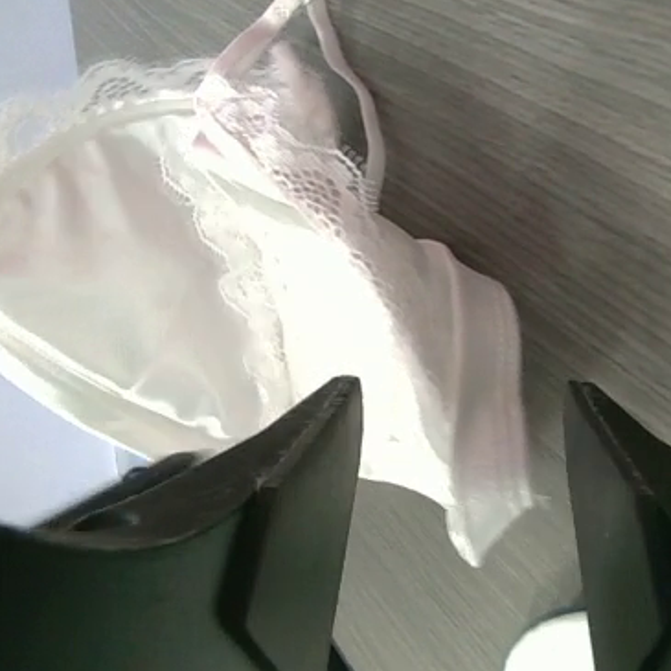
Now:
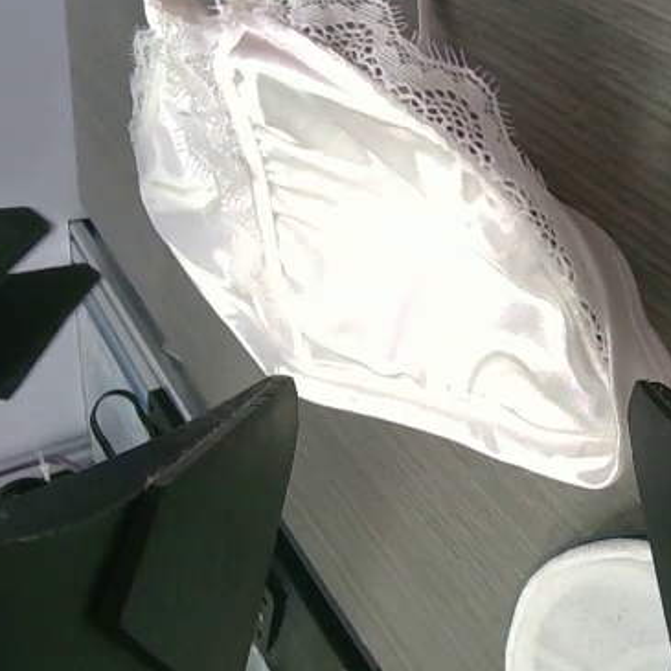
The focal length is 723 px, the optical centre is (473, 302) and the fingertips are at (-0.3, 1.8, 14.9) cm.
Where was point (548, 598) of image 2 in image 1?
[531, 667]
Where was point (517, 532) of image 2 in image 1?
[506, 602]
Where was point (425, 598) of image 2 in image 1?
[431, 666]
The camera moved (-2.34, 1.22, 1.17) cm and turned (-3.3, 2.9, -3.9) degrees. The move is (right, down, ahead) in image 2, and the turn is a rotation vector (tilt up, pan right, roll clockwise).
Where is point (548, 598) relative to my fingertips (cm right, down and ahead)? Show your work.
In image 1: (531, 667)
Lens distortion: small
With the camera's turn undone = (531, 667) rotated by (3.3, -2.9, 3.9) degrees = (470, 617)
Parallax in x = 470 - 548 = -78 px
Pixels from centre = 470 - 473 = -3 px
Depth = (focal length × move right - pixels from centre × move ahead) / parallax = (723 × (-2.34) - (-3) × 1.17) / (-78) = (-1691.82 - (-3.51)) / (-78) = -1688.31 / (-78) = 21.6 cm
Right of the camera = (x - centre x) × depth / focal length = (548 - 473) × 21.6 / 723 = 2.2 cm
Down from the camera = (y - centre y) × depth / focal length = (598 - 302) × 21.6 / 723 = 8.8 cm
Offset = (right, down, depth) - fingertips = (2.2, 8.8, 21.6) - (-0.3, 1.8, 14.9) = (2.5, 7.0, 6.7) cm
Between the fingers? no
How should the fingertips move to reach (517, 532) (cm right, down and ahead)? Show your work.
In image 1: (506, 602)
Lens distortion: small
With the camera's turn undone = (506, 602) rotated by (3.3, -2.9, 3.9) degrees = (450, 554)
Parallax in x = 450 - 517 = -67 px
Pixels from centre = 450 - 473 = -23 px
Depth = (focal length × move right - pixels from centre × move ahead) / parallax = (723 × (-2.34) - (-23) × 1.17) / (-67) = (-1691.82 - (-26.91)) / (-67) = -1664.91 / (-67) = 24.8 cm
Right of the camera = (x - centre x) × depth / focal length = (517 - 473) × 24.8 / 723 = 1.5 cm
Down from the camera = (y - centre y) × depth / focal length = (532 - 302) × 24.8 / 723 = 7.9 cm
Offset = (right, down, depth) - fingertips = (1.5, 7.9, 24.8) - (-0.3, 1.8, 14.9) = (1.8, 6.1, 9.9) cm
Between the fingers? no
